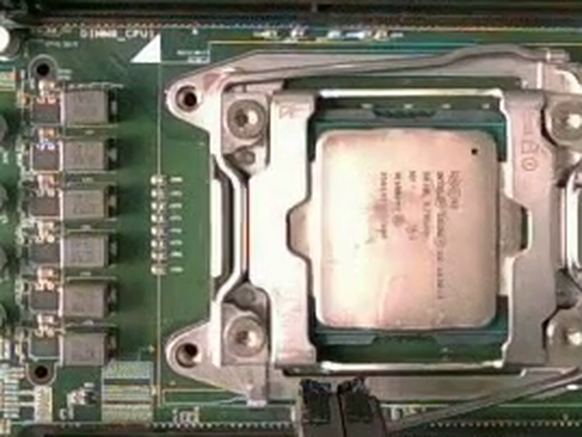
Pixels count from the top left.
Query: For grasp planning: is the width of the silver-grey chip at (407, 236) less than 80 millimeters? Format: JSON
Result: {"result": true}
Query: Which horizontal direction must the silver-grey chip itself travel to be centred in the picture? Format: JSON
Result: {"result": "left"}
